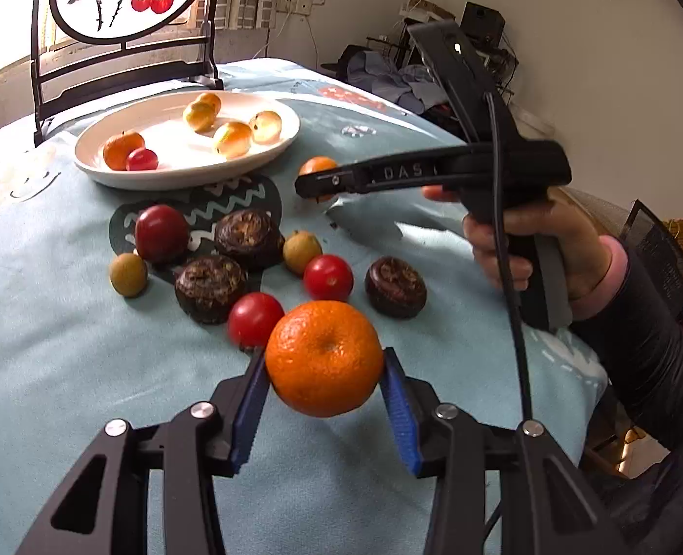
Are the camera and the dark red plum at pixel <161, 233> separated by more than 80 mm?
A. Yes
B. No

A.

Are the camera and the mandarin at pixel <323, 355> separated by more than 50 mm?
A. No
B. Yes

B.

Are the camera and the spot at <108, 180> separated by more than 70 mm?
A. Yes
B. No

A.

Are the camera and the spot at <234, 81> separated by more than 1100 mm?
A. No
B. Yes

A.

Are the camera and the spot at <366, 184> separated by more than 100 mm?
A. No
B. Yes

B.

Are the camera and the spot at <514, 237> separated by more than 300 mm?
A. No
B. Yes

A.

